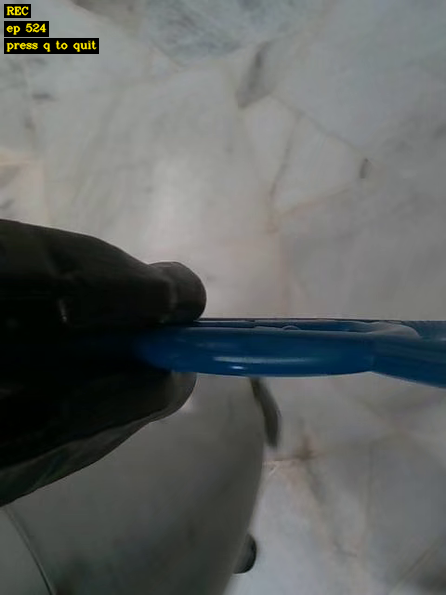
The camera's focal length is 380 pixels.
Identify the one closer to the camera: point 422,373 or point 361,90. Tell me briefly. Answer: Looks like point 422,373.
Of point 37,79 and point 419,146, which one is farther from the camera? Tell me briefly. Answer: Point 37,79, I'd say.
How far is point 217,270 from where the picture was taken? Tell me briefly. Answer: Maybe 0.637 m.
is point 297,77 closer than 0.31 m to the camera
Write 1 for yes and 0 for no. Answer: 0
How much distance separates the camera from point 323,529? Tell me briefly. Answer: The depth is 0.570 m.
